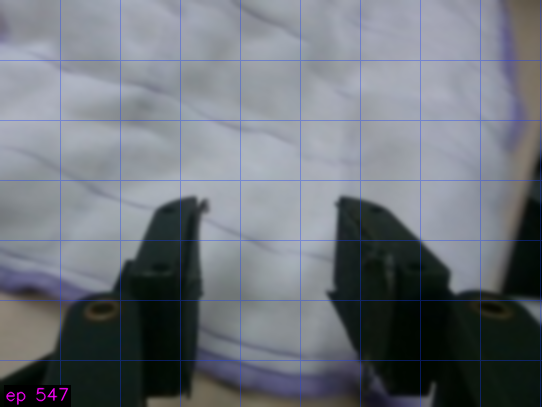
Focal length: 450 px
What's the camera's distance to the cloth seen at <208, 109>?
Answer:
19.1 centimeters, roughly.
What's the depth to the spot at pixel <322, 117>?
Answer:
I'd say 20.5 centimeters.
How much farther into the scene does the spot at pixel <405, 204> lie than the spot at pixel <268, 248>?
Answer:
The gap is 2.8 centimeters.
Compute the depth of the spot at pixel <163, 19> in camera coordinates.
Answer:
About 21.6 centimeters.
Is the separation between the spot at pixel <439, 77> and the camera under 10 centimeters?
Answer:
No
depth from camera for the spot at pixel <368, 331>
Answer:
I'd say 8.6 centimeters.
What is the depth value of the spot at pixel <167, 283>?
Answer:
Around 6.9 centimeters.
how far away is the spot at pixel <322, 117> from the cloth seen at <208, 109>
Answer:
My estimate is 5.2 centimeters.
